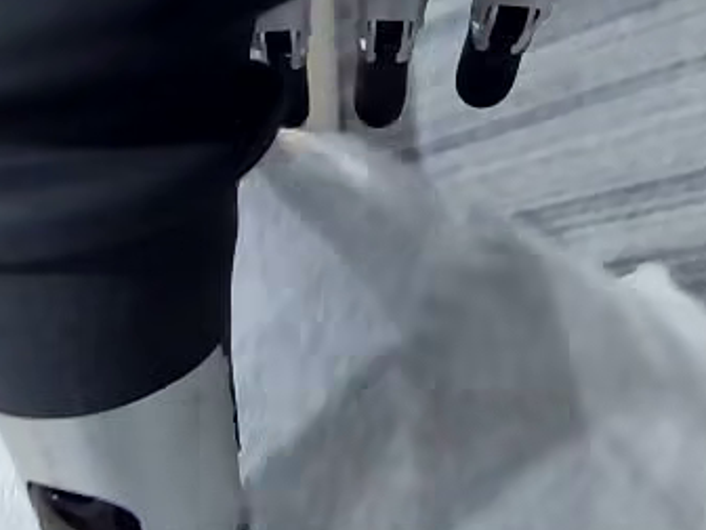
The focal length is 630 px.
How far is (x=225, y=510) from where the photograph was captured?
2.87 inches

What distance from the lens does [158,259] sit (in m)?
0.06

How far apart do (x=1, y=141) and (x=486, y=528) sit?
10.5cm

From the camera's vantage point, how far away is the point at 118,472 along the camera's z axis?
6.1 cm

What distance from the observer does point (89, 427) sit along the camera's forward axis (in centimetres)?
5.8

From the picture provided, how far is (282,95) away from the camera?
66mm

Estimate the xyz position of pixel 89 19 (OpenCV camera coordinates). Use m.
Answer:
(-0.019, -0.017, 0.043)

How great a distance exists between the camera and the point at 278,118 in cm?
6.4

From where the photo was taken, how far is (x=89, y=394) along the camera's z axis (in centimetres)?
5.7

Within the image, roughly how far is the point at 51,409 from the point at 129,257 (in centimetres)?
1.7

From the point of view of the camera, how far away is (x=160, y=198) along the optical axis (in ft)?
0.17

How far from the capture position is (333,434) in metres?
0.12

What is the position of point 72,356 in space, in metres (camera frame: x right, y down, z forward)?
(-0.025, 0.008, 0.055)

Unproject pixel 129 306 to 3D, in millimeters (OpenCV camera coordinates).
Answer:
(-20, 4, 56)
